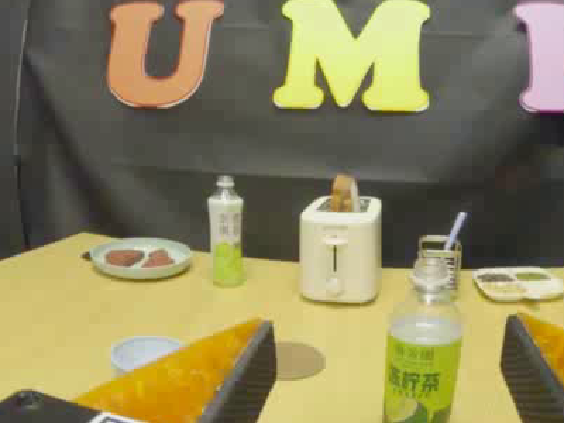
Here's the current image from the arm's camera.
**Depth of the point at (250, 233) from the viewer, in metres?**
Roughly 1.002 m.

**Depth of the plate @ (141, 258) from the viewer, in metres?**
Roughly 0.865 m.

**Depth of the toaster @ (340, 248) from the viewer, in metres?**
Roughly 0.693 m.

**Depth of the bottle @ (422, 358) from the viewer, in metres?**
Roughly 0.321 m.

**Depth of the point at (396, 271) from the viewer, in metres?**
Roughly 0.875 m.

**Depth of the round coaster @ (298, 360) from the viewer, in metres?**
Roughly 0.529 m.

